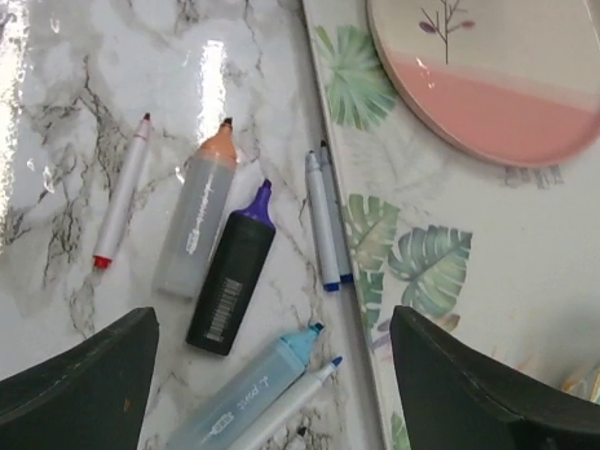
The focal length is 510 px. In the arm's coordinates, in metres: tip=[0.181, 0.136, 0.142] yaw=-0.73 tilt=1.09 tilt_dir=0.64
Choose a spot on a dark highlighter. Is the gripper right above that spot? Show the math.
Dark highlighter: pixel (239, 257)
Where the gripper would land: (198, 332)
Error right in the image: about 0.021 m
Error up in the image: about 0.039 m
Image right, in the arm's axes = (cos(yaw), sin(yaw)) = (cos(-0.73), sin(-0.73)) = (0.745, -0.667)
Image up, in the arm's axes = (-sin(yaw), cos(yaw)) = (0.667, 0.745)
Move = error right * image right + error up * image up = 0.021 * (0.745, -0.667) + 0.039 * (0.667, 0.745) = (0.042, 0.015) m
Goal = tip + move = (0.181, 0.136) + (0.042, 0.015) = (0.223, 0.151) m
Length of the move = sqrt(0.042^2 + 0.015^2) = 0.045 m
Lined up (within 0.02 m)? 0.045 >= 0.02, so no
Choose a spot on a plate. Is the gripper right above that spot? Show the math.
Plate: pixel (494, 36)
Where the gripper would land: (198, 332)
Error right in the image: about 0.200 m
Error up in the image: about 0.205 m
Image right, in the arm's axes = (cos(yaw), sin(yaw)) = (cos(-0.73), sin(-0.73)) = (0.745, -0.667)
Image up, in the arm's axes = (-sin(yaw), cos(yaw)) = (0.667, 0.745)
Move = error right * image right + error up * image up = 0.200 * (0.745, -0.667) + 0.205 * (0.667, 0.745) = (0.286, 0.019) m
Goal = tip + move = (0.181, 0.136) + (0.286, 0.019) = (0.467, 0.155) m
Length of the move = sqrt(0.286^2 + 0.019^2) = 0.287 m
Lined up (within 0.02 m)? 0.287 >= 0.02, so no
